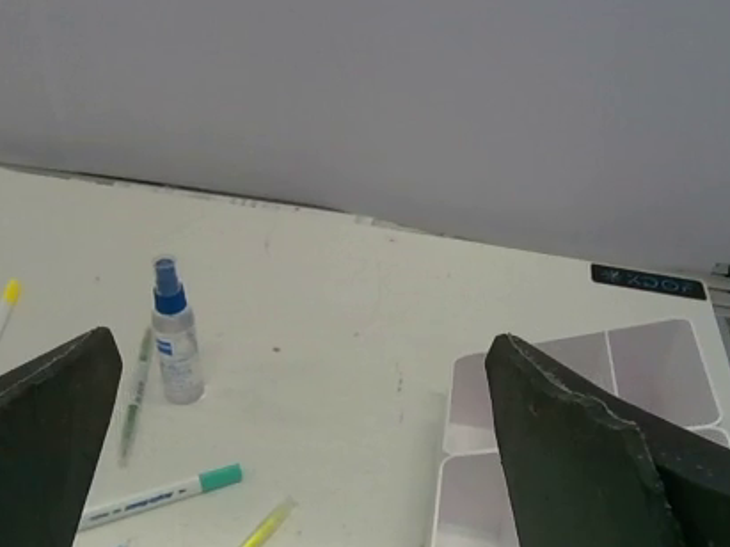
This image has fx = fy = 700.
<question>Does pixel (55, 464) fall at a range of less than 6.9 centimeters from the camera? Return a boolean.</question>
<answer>False</answer>
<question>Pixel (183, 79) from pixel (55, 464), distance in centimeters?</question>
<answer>70.9</answer>
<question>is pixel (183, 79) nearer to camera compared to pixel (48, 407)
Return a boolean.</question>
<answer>False</answer>
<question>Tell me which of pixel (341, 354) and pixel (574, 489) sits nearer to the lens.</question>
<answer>pixel (574, 489)</answer>
